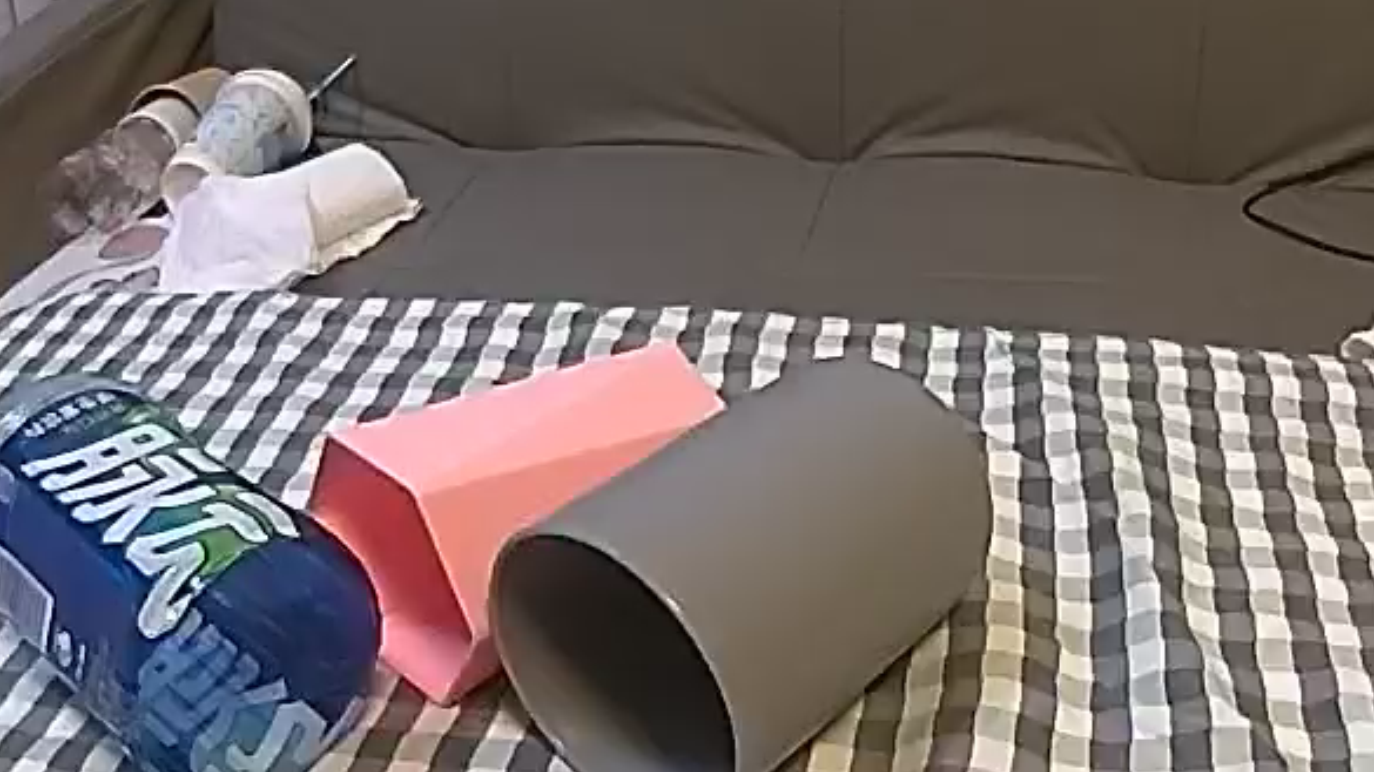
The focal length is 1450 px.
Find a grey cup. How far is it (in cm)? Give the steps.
Pixel: (881, 503)
Edge pixels: (549, 738), (933, 396)
Span in pixels = √((933 - 549)² + (738 - 396)²) = 514 px
True span ≈ 11.7 cm
Distance = focal length · true span / span in pixels = 1450 · 11.7 / 514 = 33.0 cm
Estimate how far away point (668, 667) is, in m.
0.34
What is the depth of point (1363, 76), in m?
1.10
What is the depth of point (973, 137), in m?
1.16
